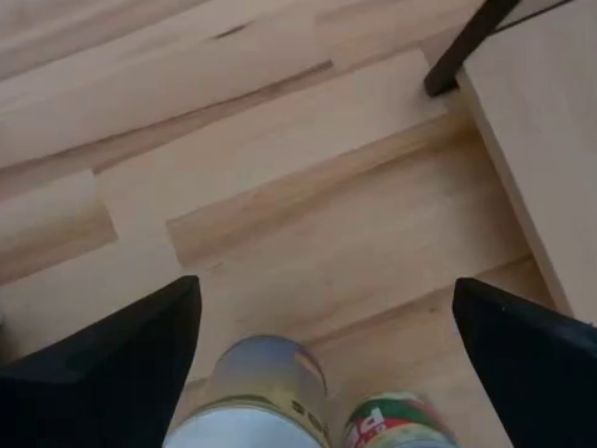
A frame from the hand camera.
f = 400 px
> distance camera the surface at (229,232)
233 millimetres
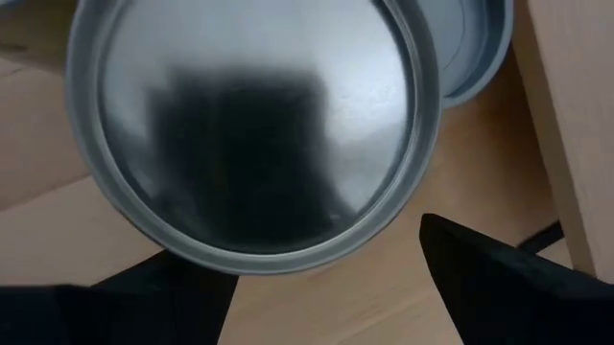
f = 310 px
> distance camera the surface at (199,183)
63 millimetres
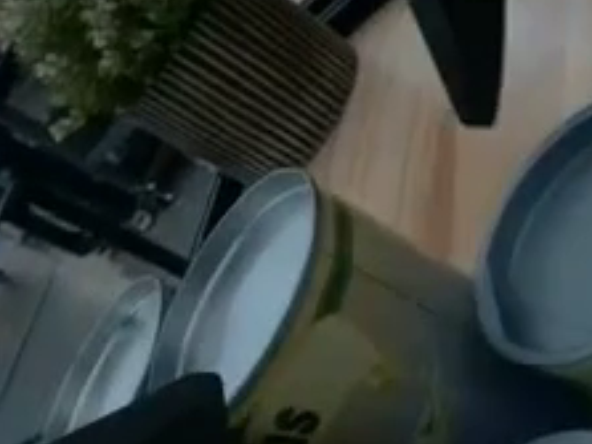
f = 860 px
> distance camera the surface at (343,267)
186 millimetres
